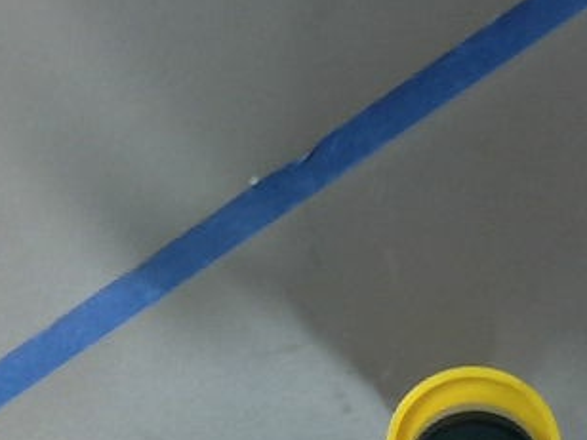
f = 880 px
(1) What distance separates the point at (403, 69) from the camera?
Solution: 21.0 cm or so.
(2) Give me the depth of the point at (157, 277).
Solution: Close to 22.3 cm.
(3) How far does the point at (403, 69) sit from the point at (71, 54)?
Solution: They're about 7.8 cm apart.
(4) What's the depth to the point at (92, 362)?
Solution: I'd estimate 22.8 cm.
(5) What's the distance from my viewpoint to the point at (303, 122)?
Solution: About 21.4 cm from the camera.
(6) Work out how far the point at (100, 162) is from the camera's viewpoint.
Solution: Maybe 22.0 cm.
